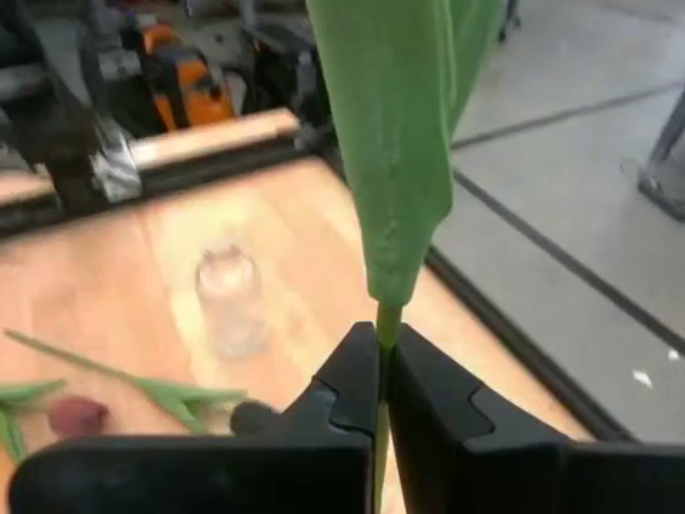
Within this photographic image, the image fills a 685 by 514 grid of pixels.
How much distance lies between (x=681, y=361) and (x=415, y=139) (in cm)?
187.3

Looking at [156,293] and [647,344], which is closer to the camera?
[156,293]

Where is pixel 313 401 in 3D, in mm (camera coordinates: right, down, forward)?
(-4, 21, 66)

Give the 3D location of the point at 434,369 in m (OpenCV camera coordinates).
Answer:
(0.016, 0.019, 0.079)

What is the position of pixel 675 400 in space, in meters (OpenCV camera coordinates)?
(1.041, 0.448, 1.426)

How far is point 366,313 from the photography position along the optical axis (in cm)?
52.4

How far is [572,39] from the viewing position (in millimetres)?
3876

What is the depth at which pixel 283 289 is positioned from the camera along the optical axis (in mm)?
548

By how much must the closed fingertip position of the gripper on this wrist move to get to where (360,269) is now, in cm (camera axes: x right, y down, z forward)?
(1.2, -0.4, 46.6)

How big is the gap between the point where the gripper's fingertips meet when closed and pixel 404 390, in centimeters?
2.7

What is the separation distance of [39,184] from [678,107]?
2.789 meters

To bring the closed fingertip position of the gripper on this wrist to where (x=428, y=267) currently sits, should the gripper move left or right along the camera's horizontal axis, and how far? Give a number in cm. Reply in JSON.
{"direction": "right", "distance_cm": 9.8}

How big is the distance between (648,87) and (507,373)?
357.3 centimetres

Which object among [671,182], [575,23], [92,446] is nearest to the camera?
[92,446]

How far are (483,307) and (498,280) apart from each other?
134.9 centimetres

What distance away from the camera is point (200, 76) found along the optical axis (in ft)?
6.477

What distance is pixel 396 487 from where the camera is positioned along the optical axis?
38.2 cm

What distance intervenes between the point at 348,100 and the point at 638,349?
1834 mm

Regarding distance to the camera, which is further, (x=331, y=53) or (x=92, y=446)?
(x=331, y=53)

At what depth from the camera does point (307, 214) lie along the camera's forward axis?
65.5cm

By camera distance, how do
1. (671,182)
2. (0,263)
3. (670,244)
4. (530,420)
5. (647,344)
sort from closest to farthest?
1. (530,420)
2. (0,263)
3. (647,344)
4. (670,244)
5. (671,182)

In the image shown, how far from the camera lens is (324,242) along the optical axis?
0.614 metres

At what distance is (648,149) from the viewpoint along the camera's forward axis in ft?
8.387

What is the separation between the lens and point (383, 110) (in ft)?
0.234

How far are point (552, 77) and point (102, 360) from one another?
359.3cm

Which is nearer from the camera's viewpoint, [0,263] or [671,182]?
[0,263]

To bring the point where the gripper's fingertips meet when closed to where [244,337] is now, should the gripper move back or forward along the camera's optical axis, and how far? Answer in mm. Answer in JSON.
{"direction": "forward", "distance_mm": 353}
